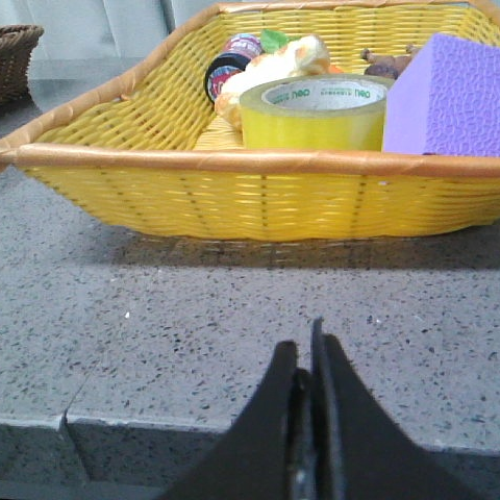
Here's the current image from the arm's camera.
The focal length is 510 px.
Can you confirm the jaws are lined up with the yellow basket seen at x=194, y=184 to within 4 cm? True or false? Answer: False
how much to nudge the hand left or right for the purple block
Roughly is fine. Answer: 7 cm to the right
As the gripper's camera sees it, which way, up or down, to aim at the purple block? Answer: Up
How far to go forward till I'm level with the yellow basket? Roughly is fine. Answer: 15 cm
How much does the wrist need to advance for the fingertips to be even with the purple block? Roughly is fine. Answer: 15 cm
